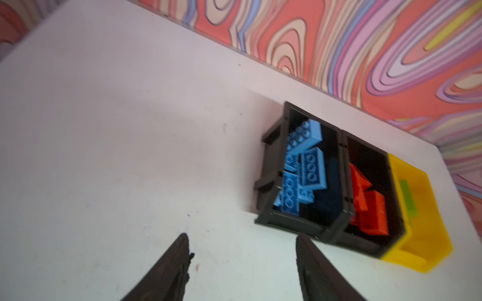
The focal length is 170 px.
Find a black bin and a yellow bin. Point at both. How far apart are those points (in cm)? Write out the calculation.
Black bin: at (325, 216), depth ≈ 26.2 cm
Yellow bin: at (420, 249), depth ≈ 33.2 cm
Offset across the image ≈ 24.1 cm
Depth offset = 33.2 - 26.2 = 7.0 cm
Distance = sqrt(offset across the image^2 + depth offset^2) = sqrt(24.1^2 + 7.0^2) = 25.1 cm
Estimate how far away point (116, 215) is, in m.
0.205
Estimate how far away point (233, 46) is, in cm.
43.2
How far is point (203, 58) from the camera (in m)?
0.359
